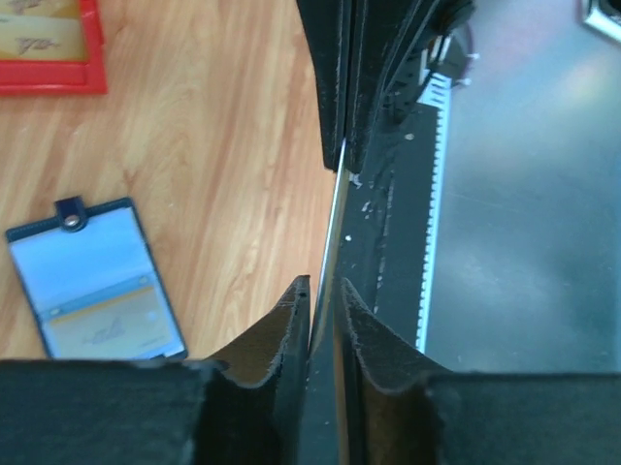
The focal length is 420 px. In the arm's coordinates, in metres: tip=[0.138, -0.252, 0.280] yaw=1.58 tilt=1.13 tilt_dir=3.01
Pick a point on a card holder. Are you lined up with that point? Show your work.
Card holder: at (81, 254)
Where the gripper would land, going straight down: (236, 310)
Offset right in the image ≈ -0.136 m
Offset up in the image ≈ 0.043 m
Image right, in the arm's axes = (cos(yaw), sin(yaw)) = (cos(1.58), sin(1.58)) = (-0.009, 1.000)
Image up, in the arm's axes = (-sin(yaw), cos(yaw)) = (-1.000, -0.009)
Move = offset right × image right + offset up × image up = -0.136 × (-0.009, 1.000) + 0.043 × (-1.000, -0.009) = (-0.042, -0.136) m
Target = tip + move = (0.138, -0.252) + (-0.042, -0.136) = (0.096, -0.388) m
Distance to move = √((-0.042)² + (-0.136)²) = 0.142 m
Lined up (within 0.02 m)? 0.142 ≥ 0.02, so no
